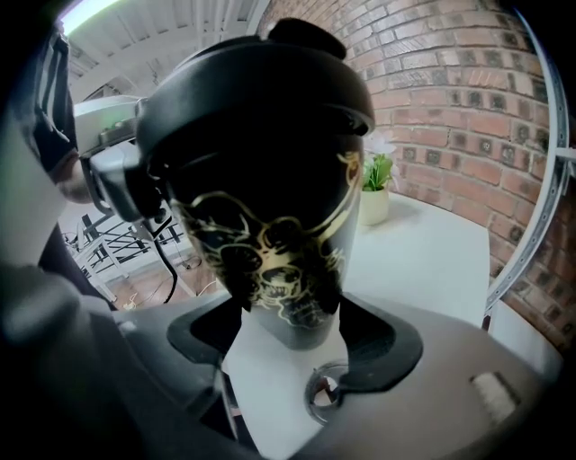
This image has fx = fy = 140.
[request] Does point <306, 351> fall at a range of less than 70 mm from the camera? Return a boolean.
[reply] false
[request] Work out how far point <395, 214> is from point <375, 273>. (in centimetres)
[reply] 22.5 cm
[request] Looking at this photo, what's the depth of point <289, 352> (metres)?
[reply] 0.115 m
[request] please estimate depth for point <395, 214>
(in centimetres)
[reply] 31.1 cm
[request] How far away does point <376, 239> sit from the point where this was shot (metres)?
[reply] 0.246 m
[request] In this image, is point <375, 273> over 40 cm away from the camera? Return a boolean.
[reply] false
